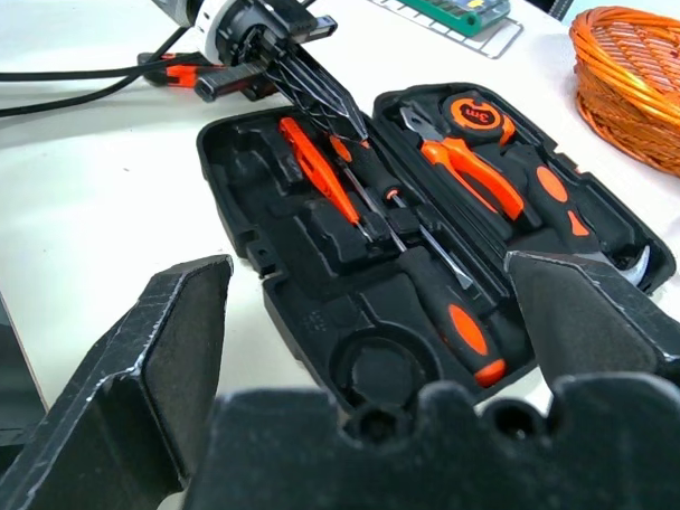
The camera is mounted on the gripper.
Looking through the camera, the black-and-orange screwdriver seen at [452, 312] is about 251 mm away.
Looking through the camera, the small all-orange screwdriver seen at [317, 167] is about 304 mm away.
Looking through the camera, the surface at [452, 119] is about 360 mm away.
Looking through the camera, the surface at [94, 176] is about 287 mm away.
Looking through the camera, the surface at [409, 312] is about 249 mm away.
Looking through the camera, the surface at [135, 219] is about 272 mm away.
